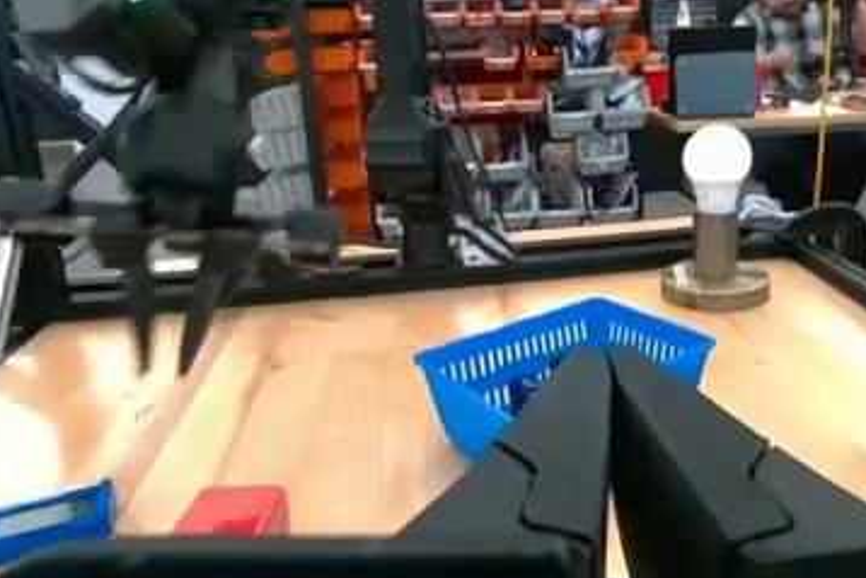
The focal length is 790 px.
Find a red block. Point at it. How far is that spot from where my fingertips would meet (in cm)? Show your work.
Where the fingertips would meet: pixel (602, 377), depth ≈ 10.9 cm
Red block: pixel (228, 509), depth ≈ 37.8 cm
Ahead = object depth − fingertip depth = 37.8 − 10.9 = 26.9 cm
Right of the fingertips ≈ -15.5 cm
Down from the fingertips ≈ 11.0 cm
Distance = √(ahead² + right² + down²) = √(26.9² + (-15.5)² + 11.0²) = 32.9 cm
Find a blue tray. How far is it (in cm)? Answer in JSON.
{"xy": [526, 344], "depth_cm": 51.0}
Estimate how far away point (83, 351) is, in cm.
65.0
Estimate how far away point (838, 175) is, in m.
2.437
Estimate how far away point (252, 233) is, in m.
0.435
